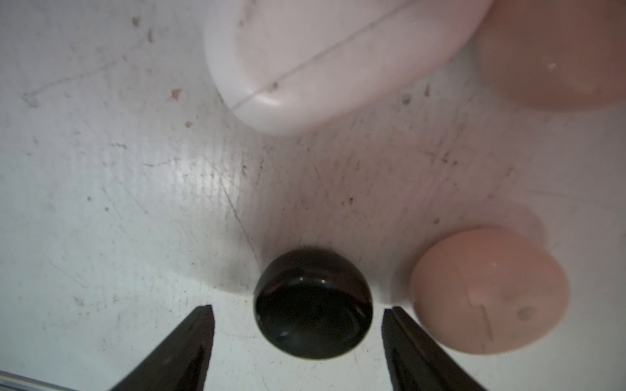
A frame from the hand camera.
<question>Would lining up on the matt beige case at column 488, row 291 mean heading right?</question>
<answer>yes</answer>
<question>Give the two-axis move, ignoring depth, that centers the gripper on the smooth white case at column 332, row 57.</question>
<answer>Lining up the fingers on the smooth white case at column 332, row 57 means moving them 0.6 cm right and 9.1 cm up.</answer>
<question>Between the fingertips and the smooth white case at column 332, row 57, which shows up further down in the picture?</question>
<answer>In the picture, the fingertips appear further down.</answer>
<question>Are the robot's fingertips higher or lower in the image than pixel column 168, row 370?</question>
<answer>In the image, the robot's fingertips appear higher than pixel column 168, row 370.</answer>
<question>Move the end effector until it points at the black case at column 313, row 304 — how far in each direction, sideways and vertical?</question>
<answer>For a straight-on approach to the black case at column 313, row 304, shift the end effector 0.3 cm right and 1.6 cm up.</answer>
